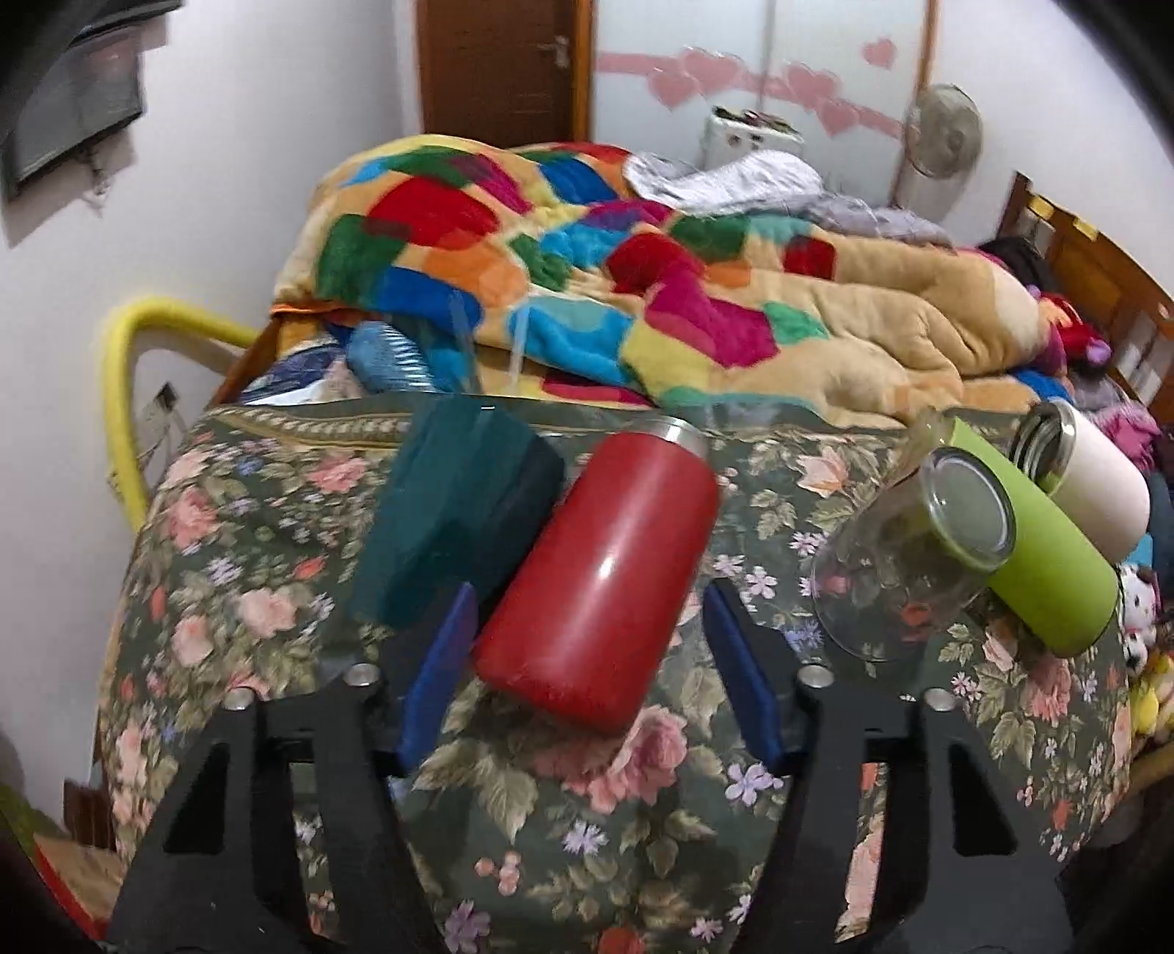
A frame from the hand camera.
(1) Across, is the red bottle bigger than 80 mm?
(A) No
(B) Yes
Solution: A
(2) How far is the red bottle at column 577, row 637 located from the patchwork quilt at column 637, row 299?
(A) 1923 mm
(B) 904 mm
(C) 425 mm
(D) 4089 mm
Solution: C
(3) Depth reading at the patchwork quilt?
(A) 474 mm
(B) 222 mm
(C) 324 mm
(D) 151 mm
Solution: A
